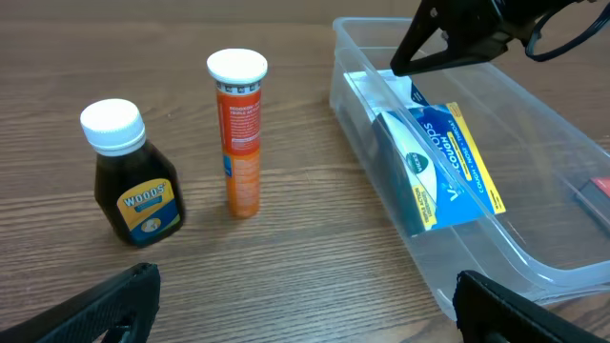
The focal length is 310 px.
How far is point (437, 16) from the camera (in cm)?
24.0
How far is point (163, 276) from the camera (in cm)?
22.2
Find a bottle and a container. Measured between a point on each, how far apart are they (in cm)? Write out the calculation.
Bottle: pixel (138, 194), depth ≈ 19.9 cm
Container: pixel (537, 247), depth ≈ 27.7 cm
Gap across the image ≈ 32.1 cm
Depth gap = 27.7 − 19.9 = 7.8 cm
Straight-line distance = √(gap across the image² + depth gap²) = √(32.1² + 7.8²) = 33.0 cm
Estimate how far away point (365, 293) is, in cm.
23.0
